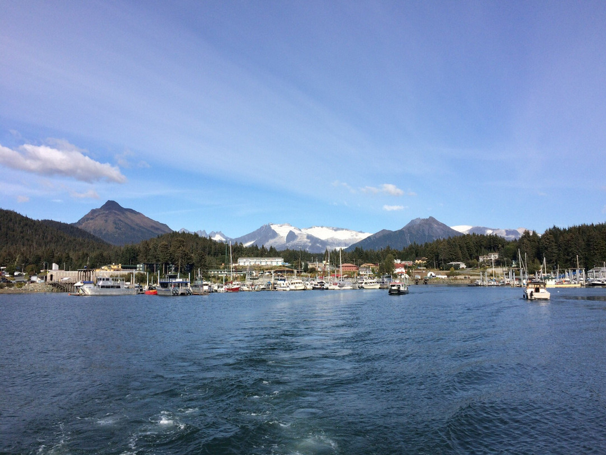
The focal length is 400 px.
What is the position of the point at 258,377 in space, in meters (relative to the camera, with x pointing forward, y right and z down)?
(18.44, -2.06, 6.95)

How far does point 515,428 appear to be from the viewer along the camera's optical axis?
1270 cm

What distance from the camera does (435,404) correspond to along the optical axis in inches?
587

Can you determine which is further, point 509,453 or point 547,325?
point 547,325

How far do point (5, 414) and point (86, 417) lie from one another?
10.1 ft

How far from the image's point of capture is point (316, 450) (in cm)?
1101

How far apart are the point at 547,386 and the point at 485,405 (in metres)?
4.16

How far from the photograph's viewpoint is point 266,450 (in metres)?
11.0

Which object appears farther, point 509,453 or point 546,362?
point 546,362

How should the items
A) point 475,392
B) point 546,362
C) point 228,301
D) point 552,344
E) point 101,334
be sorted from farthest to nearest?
point 228,301
point 101,334
point 552,344
point 546,362
point 475,392

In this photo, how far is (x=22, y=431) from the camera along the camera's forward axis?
1233 centimetres

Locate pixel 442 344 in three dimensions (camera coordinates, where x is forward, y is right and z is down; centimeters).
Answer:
(2646, 926, 784)

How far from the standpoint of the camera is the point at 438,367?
20337mm

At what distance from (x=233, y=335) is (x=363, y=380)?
15.6 m

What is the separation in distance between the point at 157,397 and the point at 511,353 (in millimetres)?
19826

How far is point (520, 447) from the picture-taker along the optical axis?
1138cm

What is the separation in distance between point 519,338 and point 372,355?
13.1 m

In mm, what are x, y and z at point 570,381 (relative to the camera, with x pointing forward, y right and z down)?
(17638, 11852, 6841)

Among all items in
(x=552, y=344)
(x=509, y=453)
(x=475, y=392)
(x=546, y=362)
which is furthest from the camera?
(x=552, y=344)

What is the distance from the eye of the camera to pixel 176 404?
1458 cm

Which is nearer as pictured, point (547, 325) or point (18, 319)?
point (547, 325)

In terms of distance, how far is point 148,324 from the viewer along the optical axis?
125 feet

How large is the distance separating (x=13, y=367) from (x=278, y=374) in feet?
45.2
